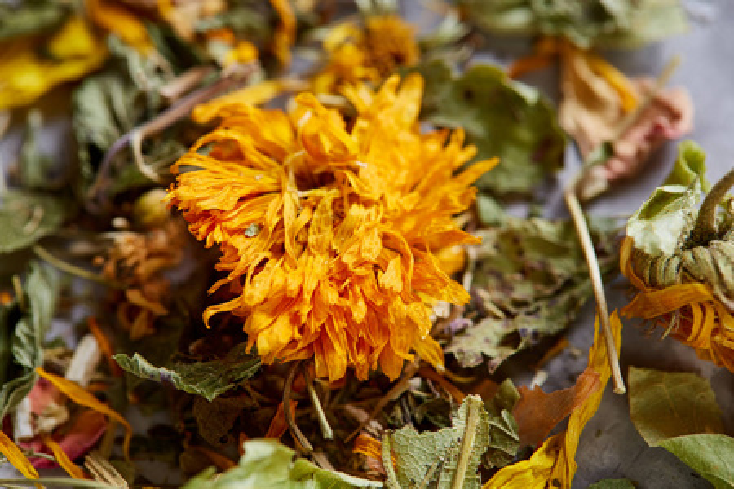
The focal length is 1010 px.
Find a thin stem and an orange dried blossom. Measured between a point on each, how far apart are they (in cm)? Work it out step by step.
Thin stem: at (596, 282), depth: about 10.3 cm
Orange dried blossom: at (331, 225), depth: about 9.7 cm
Difference in the image plane: about 2.7 cm
Depth difference = 10.3 - 9.7 = 0.6 cm
Distance = sqrt(difference in the image plane^2 + depth difference^2) = sqrt(2.7^2 + 0.6^2) = 2.8 cm
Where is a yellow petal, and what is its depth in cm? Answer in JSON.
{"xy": [88, 403], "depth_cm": 10.5}
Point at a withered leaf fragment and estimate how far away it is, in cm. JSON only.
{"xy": [527, 286], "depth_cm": 11.1}
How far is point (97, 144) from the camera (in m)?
0.115
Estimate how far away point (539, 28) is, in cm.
12.0
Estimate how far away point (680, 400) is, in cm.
10.4
